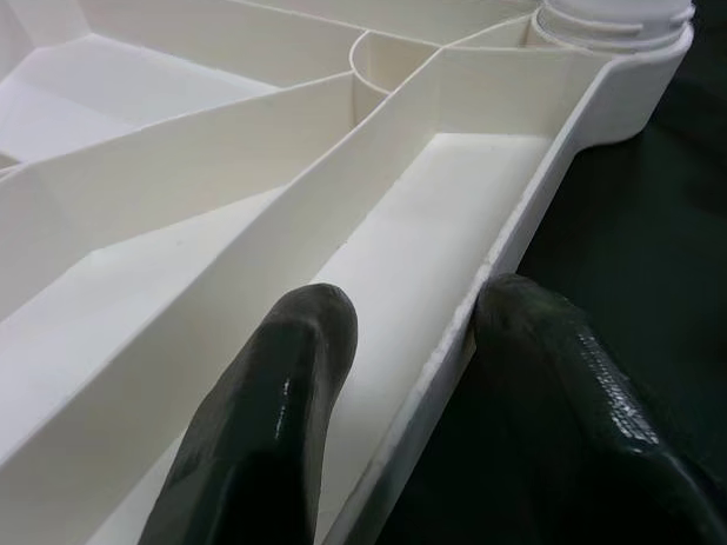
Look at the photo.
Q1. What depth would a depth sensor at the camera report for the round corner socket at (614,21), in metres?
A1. 0.169

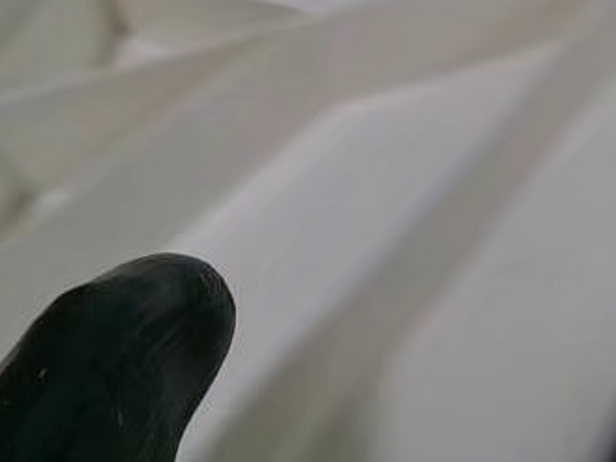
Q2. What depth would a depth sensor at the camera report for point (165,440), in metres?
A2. 0.084

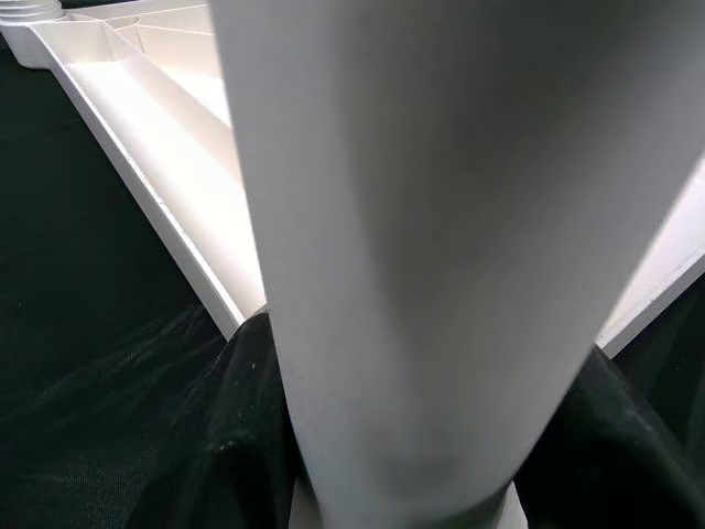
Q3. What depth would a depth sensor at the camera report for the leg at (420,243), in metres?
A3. 0.050

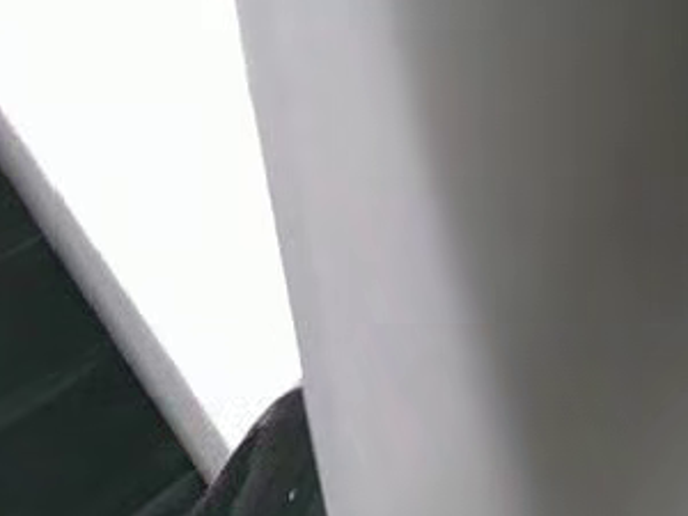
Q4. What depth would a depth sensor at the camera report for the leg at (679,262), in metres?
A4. 0.045

